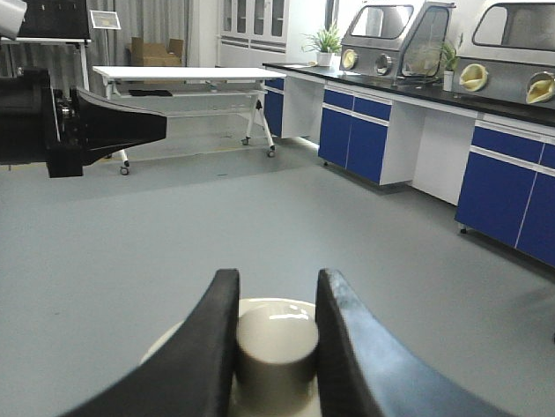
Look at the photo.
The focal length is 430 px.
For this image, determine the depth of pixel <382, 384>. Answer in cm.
7.0 cm
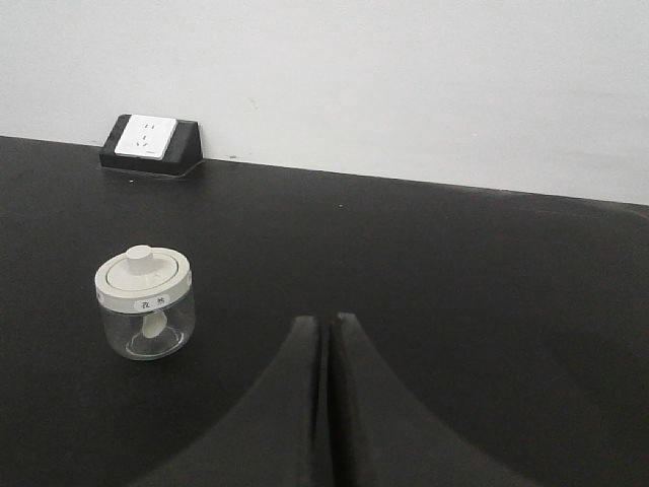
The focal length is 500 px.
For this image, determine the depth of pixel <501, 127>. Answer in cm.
79.7 cm
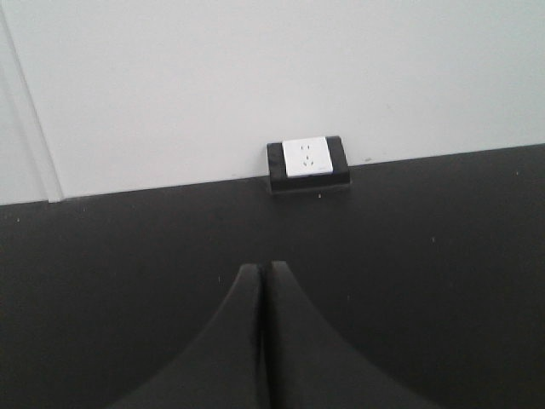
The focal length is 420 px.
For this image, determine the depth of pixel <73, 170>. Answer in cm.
85.0 cm
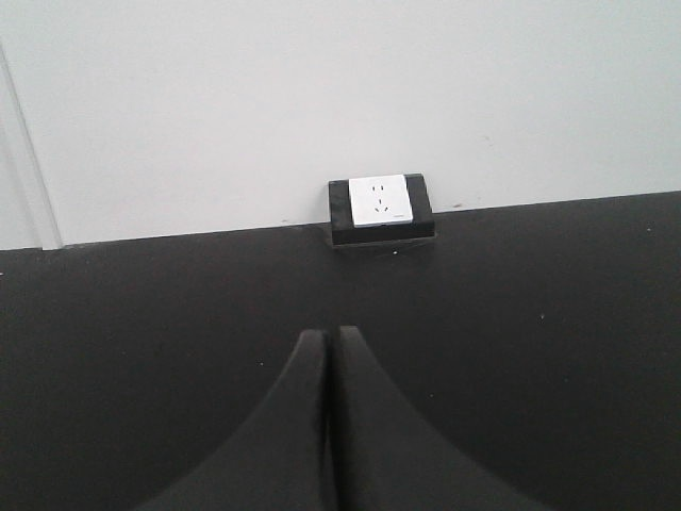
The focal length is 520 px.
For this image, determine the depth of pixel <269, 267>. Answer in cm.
70.8 cm
